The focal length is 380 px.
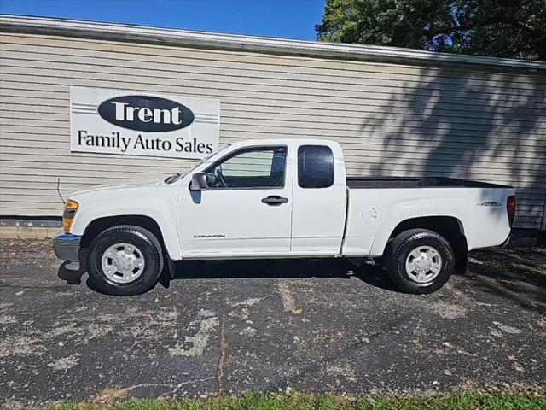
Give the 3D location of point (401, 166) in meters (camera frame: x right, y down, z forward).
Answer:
(2.62, -0.77, 7.70)

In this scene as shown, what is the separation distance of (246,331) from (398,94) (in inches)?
229

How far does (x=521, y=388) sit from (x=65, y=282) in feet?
16.6

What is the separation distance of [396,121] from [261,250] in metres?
4.55

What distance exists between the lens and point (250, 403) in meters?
2.63

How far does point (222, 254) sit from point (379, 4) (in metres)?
15.4

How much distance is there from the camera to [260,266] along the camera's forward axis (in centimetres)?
571

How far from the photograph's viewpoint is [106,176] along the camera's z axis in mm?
7137

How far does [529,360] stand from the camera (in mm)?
3314

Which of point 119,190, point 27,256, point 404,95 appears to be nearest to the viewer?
point 119,190

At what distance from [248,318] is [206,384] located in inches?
46.0

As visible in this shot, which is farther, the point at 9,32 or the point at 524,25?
the point at 524,25

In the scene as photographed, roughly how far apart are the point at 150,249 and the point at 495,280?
4807 mm

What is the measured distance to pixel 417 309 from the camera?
4.30 m

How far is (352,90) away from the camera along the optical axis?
7.37 m

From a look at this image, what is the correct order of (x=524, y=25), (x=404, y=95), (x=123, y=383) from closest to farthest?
(x=123, y=383) < (x=404, y=95) < (x=524, y=25)

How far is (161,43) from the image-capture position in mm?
6852

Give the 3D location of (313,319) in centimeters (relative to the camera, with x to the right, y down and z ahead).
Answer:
(43, 121, 399)

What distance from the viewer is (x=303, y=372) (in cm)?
304

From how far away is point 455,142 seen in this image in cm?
770

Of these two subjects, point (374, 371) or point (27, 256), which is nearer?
point (374, 371)

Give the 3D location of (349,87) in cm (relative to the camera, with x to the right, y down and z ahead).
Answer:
(149, -228, 736)

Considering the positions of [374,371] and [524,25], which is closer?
[374,371]
